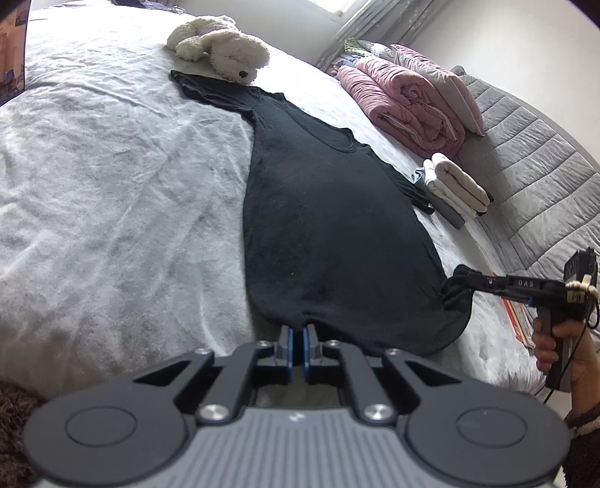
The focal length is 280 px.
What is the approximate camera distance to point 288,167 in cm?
35.1

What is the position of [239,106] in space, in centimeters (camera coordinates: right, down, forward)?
(-9.2, -26.2, 40.5)

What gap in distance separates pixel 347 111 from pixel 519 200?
0.759 metres

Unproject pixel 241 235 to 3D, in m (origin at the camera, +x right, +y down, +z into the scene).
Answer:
(-0.046, -0.025, 0.238)

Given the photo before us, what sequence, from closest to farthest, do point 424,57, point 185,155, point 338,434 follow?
point 338,434 → point 185,155 → point 424,57

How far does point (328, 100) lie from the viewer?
2.750ft

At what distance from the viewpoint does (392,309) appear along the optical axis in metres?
0.288

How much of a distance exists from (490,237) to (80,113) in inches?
46.81

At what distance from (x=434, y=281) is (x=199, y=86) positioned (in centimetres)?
49.4

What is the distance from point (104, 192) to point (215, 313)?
0.132 m

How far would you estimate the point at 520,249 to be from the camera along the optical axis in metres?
0.779

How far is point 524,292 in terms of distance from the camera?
252 mm

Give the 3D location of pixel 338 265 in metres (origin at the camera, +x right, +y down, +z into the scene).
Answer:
(0.044, 0.001, 0.281)

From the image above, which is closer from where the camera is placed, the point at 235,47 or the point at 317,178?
the point at 317,178

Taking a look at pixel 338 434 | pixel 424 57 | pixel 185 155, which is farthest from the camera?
pixel 424 57

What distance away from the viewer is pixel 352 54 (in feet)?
5.688

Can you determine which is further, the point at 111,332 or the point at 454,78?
the point at 454,78

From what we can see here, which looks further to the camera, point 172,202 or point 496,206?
point 496,206

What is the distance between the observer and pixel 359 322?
0.242 meters

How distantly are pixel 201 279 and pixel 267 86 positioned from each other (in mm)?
604

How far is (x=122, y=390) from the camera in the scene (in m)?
0.060

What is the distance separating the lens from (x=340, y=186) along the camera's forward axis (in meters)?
0.408

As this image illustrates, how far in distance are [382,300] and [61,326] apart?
283 millimetres
